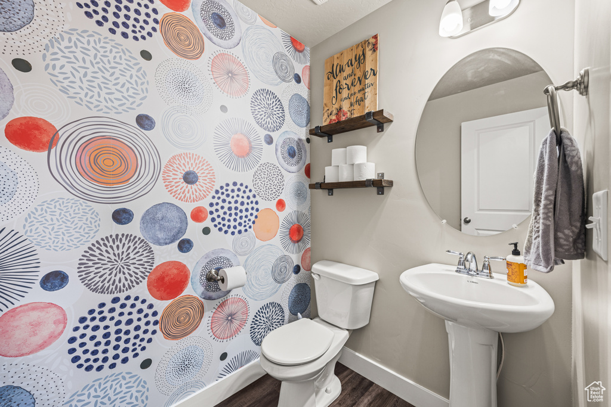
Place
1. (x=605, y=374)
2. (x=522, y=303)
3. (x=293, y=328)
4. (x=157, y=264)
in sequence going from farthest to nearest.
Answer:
(x=293, y=328) > (x=157, y=264) > (x=522, y=303) > (x=605, y=374)

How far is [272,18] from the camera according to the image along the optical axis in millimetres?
1721

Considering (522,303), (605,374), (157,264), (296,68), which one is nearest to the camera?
(605,374)

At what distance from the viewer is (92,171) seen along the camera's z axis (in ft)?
3.61

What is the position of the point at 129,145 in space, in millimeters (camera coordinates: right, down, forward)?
(-823, -271, 1197)

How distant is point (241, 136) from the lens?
63.4 inches

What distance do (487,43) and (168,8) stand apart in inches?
63.1

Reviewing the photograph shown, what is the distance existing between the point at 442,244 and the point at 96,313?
1679 millimetres

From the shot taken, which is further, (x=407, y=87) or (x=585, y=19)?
(x=407, y=87)

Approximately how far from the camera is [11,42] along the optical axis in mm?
938

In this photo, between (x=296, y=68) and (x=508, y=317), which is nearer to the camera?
(x=508, y=317)

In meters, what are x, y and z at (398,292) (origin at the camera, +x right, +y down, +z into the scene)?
(0.56, 0.54, 1.54)

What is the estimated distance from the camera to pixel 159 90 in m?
1.29

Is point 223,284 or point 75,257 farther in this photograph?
point 223,284

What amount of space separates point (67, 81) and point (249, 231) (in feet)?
3.57

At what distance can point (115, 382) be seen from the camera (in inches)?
45.6

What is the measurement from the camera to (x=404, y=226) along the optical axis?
1.51m

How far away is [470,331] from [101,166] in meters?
1.74

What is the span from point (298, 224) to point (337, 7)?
1.47m

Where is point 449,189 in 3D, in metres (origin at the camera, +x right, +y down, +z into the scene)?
(0.75, -0.08, 1.34)

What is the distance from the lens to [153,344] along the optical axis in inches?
49.6

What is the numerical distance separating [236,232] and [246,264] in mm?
222

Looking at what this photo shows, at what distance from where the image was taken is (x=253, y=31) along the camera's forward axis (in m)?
1.67
